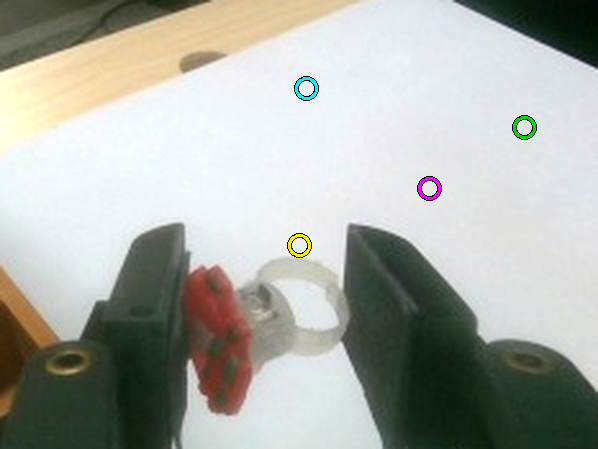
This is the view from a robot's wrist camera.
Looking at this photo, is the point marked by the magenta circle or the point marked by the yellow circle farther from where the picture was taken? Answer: point marked by the magenta circle
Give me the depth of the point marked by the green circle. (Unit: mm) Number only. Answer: 422
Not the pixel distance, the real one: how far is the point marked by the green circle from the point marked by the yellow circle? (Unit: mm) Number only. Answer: 215
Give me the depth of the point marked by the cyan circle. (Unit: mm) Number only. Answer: 399
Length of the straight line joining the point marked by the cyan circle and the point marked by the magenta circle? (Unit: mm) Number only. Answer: 114
